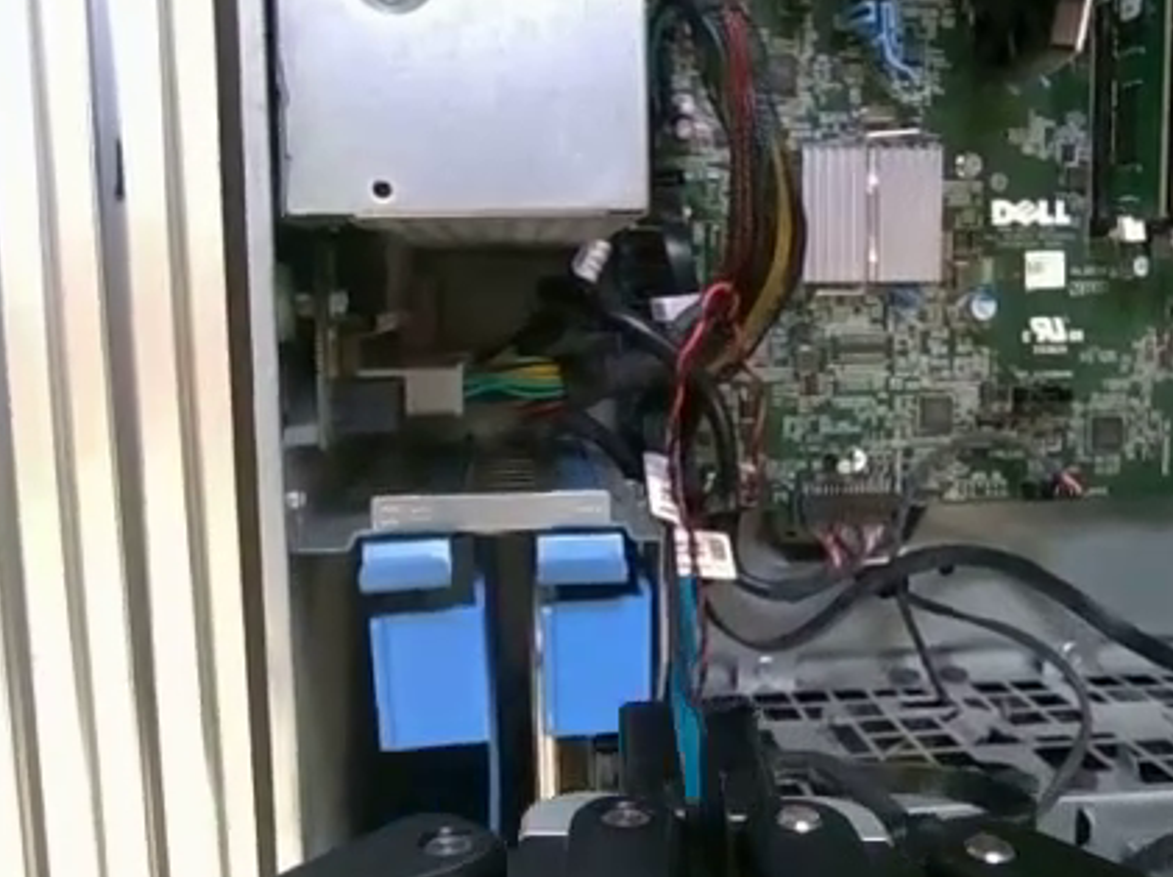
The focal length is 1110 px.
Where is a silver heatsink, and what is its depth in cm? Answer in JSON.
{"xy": [867, 212], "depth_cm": 33.5}
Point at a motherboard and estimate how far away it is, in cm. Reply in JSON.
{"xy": [962, 327], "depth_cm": 34.7}
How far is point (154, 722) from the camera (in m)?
0.36
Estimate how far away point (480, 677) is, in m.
0.21
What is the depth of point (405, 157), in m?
0.19
